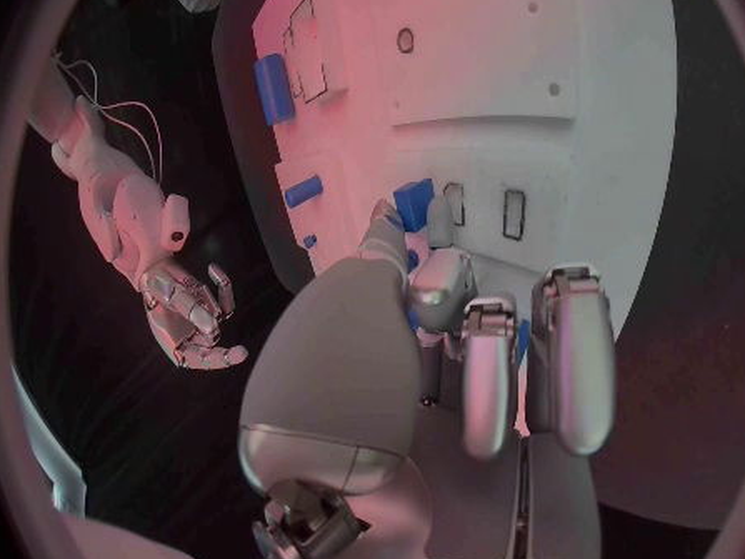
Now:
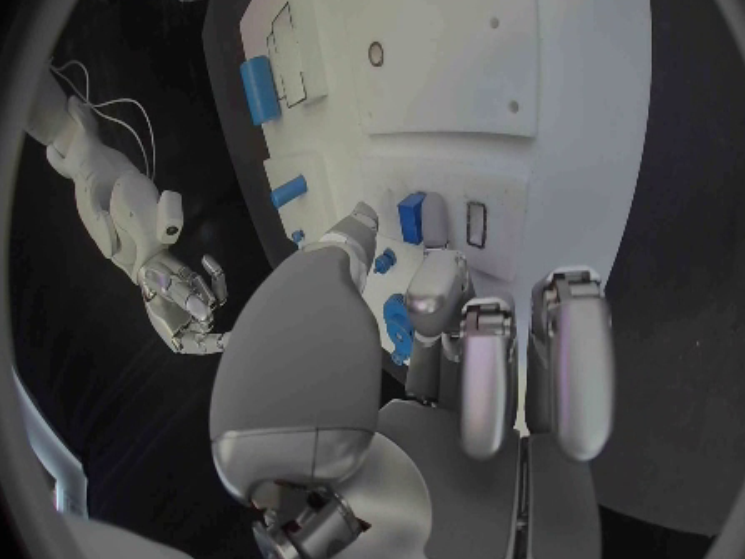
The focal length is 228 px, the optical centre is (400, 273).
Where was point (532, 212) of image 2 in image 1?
[571, 200]
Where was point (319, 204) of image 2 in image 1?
[335, 205]
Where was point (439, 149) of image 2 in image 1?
[472, 137]
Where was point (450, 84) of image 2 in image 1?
[487, 68]
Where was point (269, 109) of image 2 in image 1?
[282, 108]
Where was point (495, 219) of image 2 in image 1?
[535, 208]
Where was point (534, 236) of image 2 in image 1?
[572, 225]
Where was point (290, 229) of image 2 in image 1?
[302, 234]
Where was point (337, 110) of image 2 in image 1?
[358, 104]
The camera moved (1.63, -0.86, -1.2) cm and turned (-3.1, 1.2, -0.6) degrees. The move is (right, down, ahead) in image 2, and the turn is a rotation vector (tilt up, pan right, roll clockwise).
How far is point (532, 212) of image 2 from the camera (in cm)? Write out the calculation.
Match in image 1: (571, 200)
Lens distortion: too large to triangulate
Depth by eye ≈ 10.8 cm
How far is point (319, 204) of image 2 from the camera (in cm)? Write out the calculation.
Match in image 1: (335, 205)
Lens distortion: too large to triangulate
Depth by eye ≈ 22.3 cm
